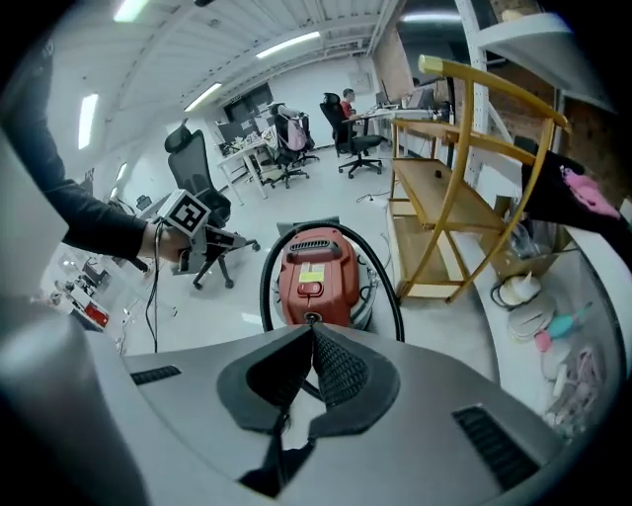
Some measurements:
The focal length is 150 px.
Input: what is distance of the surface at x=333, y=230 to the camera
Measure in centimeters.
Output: Approximately 44.1 centimetres.
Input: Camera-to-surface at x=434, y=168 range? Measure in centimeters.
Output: Around 56.9 centimetres.
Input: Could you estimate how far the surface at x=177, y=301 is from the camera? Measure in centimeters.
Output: 106.6 centimetres from the camera.
